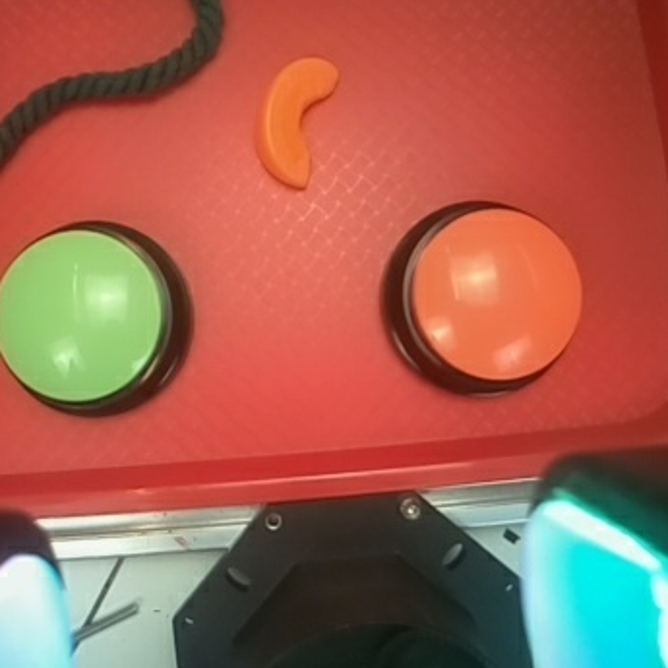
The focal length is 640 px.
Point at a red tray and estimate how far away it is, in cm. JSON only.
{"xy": [488, 6], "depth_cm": 30.0}
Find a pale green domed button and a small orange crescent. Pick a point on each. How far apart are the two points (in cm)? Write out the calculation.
Pale green domed button: at (84, 316), depth ≈ 24.6 cm
Small orange crescent: at (291, 121), depth ≈ 28.0 cm
Difference across the image ≈ 11.7 cm
Depth difference = 28.0 - 24.6 = 3.4 cm
Distance = √(difference across the image² + depth difference²) = √(11.7² + 3.4²) = 12.2 cm
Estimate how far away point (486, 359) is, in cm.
25.3
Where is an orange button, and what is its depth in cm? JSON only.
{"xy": [492, 291], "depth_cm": 25.3}
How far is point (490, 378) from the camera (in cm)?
25.4
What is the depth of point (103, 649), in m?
0.275
